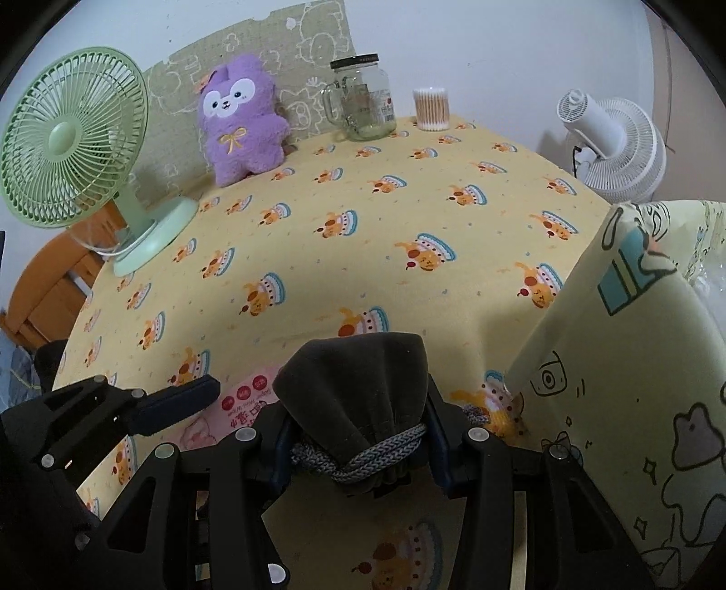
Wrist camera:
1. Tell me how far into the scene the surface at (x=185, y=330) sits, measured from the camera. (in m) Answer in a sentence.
Relative to the camera, the surface at (x=185, y=330) sits at a depth of 0.185 meters.
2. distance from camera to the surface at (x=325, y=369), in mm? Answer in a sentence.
The surface at (x=325, y=369) lies at roughly 83 millimeters from the camera.
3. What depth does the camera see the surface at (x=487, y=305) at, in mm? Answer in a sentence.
The surface at (x=487, y=305) appears at a camera distance of 147 millimeters.
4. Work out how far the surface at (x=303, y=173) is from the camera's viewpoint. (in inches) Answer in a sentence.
From where the picture was taken, the surface at (x=303, y=173) is about 12.6 inches away.
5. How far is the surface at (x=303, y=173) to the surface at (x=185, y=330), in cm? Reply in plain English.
Straight-line distance, the surface at (x=303, y=173) to the surface at (x=185, y=330): 24.1 centimeters.
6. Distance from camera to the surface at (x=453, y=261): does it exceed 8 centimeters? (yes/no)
yes
